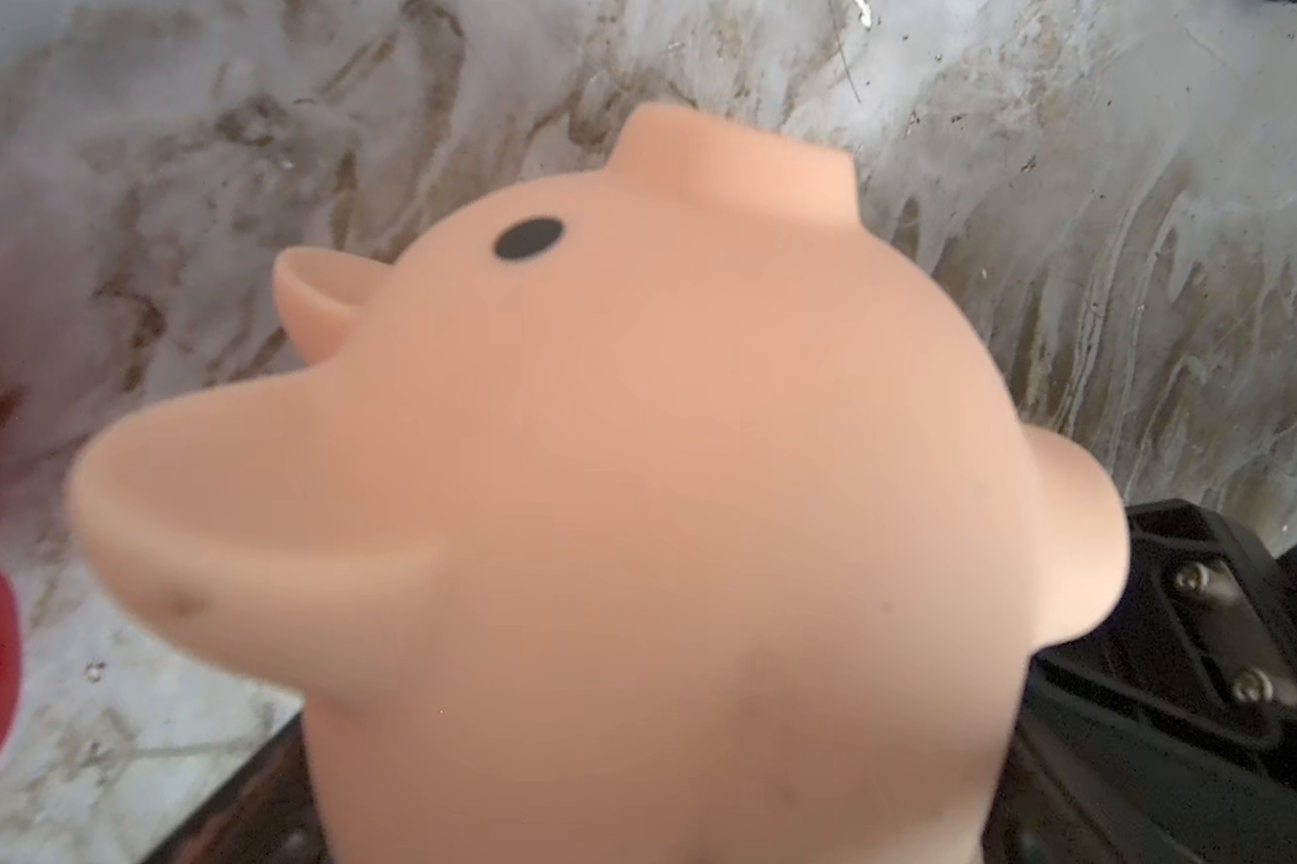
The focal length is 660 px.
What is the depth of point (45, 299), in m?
0.112
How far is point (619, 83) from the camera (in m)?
0.134
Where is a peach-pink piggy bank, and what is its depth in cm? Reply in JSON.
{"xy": [648, 537], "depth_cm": 5.7}
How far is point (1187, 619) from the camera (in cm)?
12.6
